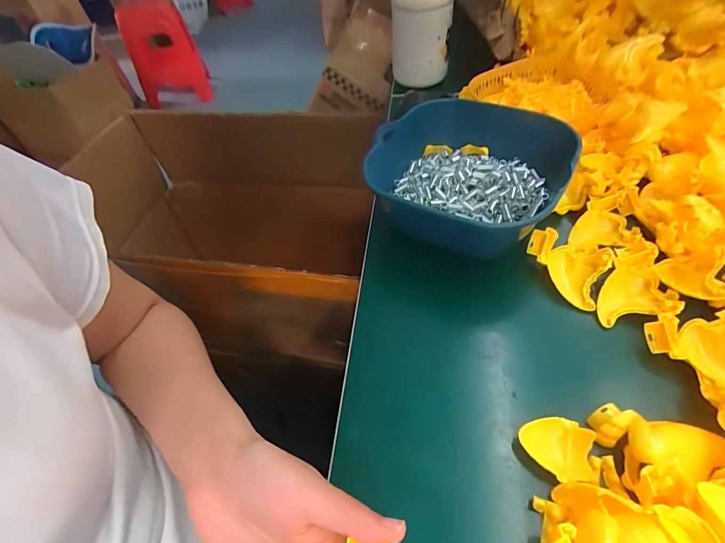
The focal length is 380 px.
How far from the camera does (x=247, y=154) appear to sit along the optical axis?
0.761 meters

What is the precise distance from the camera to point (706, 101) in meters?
0.376

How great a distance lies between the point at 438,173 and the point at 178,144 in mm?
643

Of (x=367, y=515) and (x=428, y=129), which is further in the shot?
(x=428, y=129)

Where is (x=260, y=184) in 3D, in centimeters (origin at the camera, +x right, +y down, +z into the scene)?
(-22.4, -19.0, 83.1)

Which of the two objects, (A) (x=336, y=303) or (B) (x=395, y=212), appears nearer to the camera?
(B) (x=395, y=212)

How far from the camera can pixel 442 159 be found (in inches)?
16.13

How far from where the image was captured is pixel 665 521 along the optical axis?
0.184 m

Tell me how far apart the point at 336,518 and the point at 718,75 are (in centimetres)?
63.4

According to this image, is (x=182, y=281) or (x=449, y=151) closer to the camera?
(x=449, y=151)

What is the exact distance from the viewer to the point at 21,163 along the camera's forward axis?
0.242 meters

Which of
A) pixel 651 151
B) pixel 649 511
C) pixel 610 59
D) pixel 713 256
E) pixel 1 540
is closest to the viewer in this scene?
pixel 1 540

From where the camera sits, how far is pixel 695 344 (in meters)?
0.283

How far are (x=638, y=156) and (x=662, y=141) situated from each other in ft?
0.191

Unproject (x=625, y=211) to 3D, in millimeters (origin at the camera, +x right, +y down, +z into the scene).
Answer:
(266, -61, 382)

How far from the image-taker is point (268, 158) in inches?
29.65

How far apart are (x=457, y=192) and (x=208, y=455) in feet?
1.006

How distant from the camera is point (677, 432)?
235 millimetres

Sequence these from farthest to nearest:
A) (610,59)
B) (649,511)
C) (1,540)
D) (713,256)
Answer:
(610,59)
(713,256)
(649,511)
(1,540)

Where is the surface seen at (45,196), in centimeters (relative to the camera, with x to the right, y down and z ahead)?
(-20.5, -4.9, 24.5)

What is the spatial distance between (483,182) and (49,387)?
36.1cm

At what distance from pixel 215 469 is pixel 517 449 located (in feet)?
0.640

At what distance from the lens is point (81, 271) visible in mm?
248
